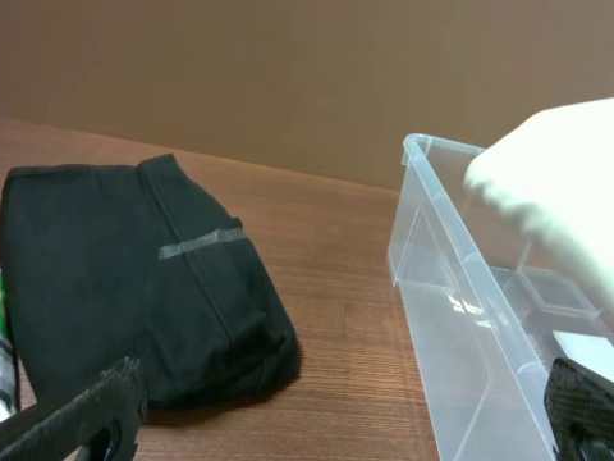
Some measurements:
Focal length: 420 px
Pushed sideways the short way to the frame's border, which border does the container at x=503, y=315 hit, left or right?
Answer:
right
Would cropping away the left half of the photo leave the part of the container at x=503, y=315 in it?
Answer:
yes
